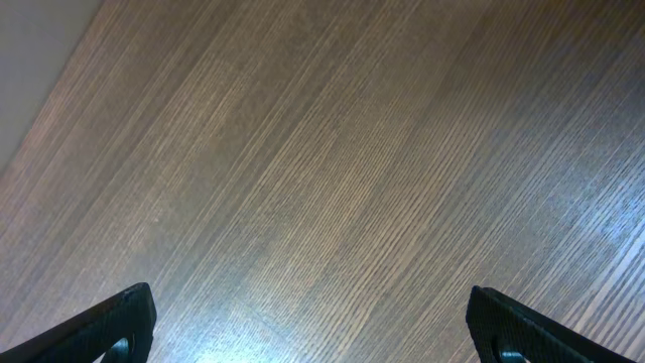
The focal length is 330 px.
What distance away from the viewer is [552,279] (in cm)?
23.6

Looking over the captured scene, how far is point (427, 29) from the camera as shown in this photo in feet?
0.889

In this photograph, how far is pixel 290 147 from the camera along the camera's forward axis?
28.5cm

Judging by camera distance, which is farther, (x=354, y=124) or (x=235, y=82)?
(x=235, y=82)

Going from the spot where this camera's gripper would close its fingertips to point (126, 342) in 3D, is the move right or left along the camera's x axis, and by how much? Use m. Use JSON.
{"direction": "left", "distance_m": 0.048}

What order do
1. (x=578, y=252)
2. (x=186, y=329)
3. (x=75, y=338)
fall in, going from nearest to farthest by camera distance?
(x=75, y=338), (x=578, y=252), (x=186, y=329)

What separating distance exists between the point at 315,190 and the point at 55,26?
29.4cm

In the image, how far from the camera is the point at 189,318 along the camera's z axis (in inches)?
11.36

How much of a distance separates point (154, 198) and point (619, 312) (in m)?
0.381

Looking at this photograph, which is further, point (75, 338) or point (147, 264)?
point (147, 264)

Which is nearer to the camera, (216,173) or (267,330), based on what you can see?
(267,330)

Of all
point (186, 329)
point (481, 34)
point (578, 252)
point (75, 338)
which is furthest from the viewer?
point (186, 329)

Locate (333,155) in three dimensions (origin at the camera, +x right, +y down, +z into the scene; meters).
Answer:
(0.011, -0.021, 0.277)

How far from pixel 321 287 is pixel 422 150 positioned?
0.138 metres

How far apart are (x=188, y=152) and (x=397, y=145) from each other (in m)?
0.189

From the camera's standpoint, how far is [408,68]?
0.271 metres

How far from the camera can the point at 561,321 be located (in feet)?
0.764

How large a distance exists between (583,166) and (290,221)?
0.745ft

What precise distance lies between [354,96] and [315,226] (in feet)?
0.376

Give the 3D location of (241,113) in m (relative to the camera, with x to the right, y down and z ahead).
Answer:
(-0.071, -0.061, 0.297)

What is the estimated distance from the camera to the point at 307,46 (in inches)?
11.43

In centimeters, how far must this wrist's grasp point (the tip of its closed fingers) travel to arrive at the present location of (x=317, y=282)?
18.2

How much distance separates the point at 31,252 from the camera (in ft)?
1.076

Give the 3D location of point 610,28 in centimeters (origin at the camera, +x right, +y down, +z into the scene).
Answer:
(21.9, -11.4, 24.4)

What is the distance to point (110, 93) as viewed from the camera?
1.073ft

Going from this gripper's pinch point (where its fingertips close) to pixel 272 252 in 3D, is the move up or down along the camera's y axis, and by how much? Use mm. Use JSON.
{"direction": "down", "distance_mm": 27}

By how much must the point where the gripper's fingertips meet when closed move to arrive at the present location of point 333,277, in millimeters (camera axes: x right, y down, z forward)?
(11, 45, 173)
